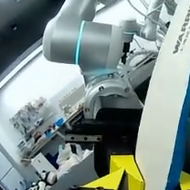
**Question:** Which one is less deep in the scene, the surface at (x=175, y=122) or the surface at (x=10, y=151)?
**Answer:** surface at (x=175, y=122)

**Question:** Give me the depth of the surface at (x=171, y=4). [mm] Digits only.
**Answer:** 1424

**Question:** Distance from the surface at (x=44, y=114) to the surface at (x=189, y=91)? [mm] Digits only.
**Answer:** 4893

**Question:** Of the two, the surface at (x=134, y=174) and the surface at (x=189, y=91), which one is farther back?
**Answer:** surface at (x=134, y=174)

**Question:** Tell me how far into the scene the surface at (x=111, y=59) sits, measured from the camera. [mm] Digits only.
**Answer:** 369

**Question:** distance camera the surface at (x=44, y=114)
[mm] Digits only.
**Answer:** 4765

**Question:** Straight-line distance, the surface at (x=171, y=4) to the surface at (x=10, y=151)? [mm] Digits only.
**Answer:** 4413

